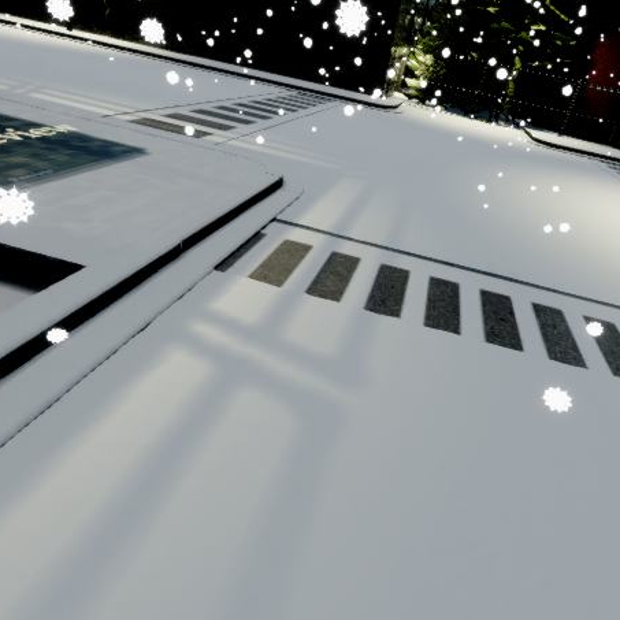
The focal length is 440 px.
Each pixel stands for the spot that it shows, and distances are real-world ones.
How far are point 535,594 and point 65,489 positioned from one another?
110 inches

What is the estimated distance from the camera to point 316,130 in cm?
1387

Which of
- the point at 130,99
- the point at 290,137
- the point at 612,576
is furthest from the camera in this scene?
the point at 130,99

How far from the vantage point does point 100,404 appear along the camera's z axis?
10.9 feet

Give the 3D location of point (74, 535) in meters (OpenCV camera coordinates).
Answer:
(-1.23, 1.20, 2.54)

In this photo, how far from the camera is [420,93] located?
27.3m

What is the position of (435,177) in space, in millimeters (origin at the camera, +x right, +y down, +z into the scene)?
(3320, -3466, 10980)

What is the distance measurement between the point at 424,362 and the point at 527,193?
357 inches

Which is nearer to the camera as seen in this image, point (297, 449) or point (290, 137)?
point (297, 449)

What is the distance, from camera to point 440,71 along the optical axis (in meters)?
26.7

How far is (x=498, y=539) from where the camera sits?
270 cm

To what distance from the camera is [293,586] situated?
240cm

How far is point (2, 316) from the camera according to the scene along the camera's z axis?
11.6 ft

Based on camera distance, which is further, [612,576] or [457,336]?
[457,336]

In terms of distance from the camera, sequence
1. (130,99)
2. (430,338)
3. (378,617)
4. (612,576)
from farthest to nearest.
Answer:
(130,99)
(430,338)
(612,576)
(378,617)

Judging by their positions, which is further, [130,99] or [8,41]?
[8,41]

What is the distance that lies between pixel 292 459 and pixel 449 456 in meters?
1.18

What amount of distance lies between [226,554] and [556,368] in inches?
142

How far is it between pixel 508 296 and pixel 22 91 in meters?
12.9

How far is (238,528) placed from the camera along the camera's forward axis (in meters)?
2.64

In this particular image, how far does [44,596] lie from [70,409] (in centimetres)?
123

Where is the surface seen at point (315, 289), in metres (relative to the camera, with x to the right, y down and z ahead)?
(0.10, -0.25, 5.18)

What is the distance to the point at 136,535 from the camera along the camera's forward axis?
8.38ft
